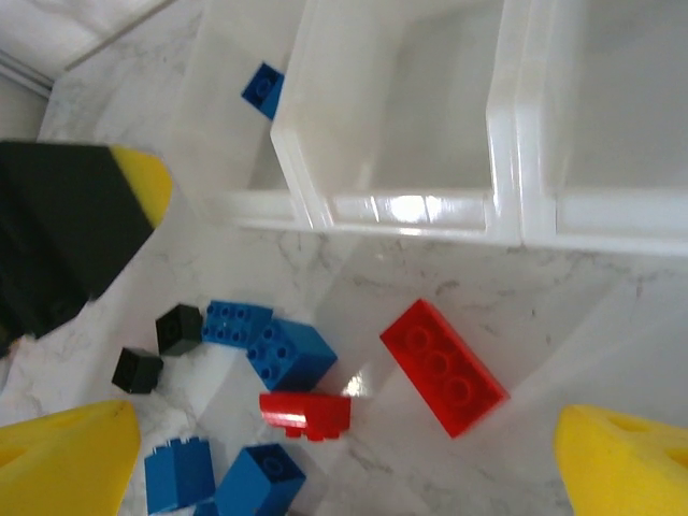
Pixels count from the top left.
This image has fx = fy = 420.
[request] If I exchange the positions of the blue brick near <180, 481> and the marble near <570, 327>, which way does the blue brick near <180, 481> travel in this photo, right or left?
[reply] right
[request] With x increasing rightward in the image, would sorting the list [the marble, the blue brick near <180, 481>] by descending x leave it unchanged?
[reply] yes
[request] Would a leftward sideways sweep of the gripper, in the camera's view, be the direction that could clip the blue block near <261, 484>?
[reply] yes
